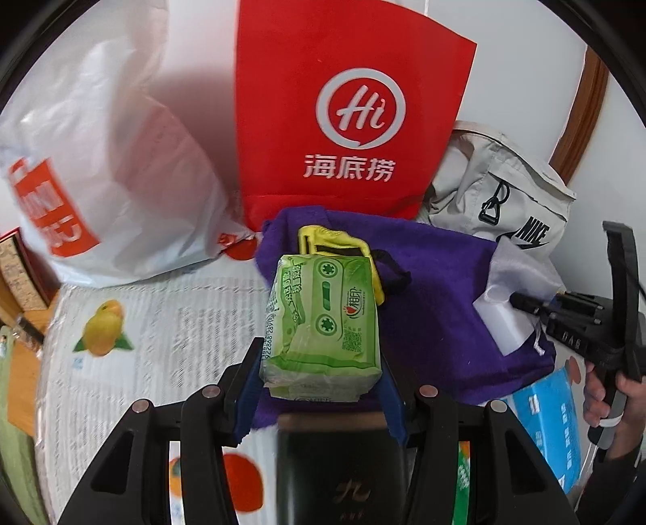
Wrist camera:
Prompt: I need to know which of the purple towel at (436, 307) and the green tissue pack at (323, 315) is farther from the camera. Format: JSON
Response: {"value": "purple towel"}

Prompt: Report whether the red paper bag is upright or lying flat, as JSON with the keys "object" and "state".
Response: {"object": "red paper bag", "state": "upright"}

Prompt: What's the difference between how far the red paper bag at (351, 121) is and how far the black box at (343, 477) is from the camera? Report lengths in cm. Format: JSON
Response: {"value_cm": 9.1}

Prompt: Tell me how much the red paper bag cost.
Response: Can't tell from the photo.

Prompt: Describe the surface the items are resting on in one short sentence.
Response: The items are on a table with a white, fruit-patterned covering.

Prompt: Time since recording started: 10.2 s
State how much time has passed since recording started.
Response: 10.2 s

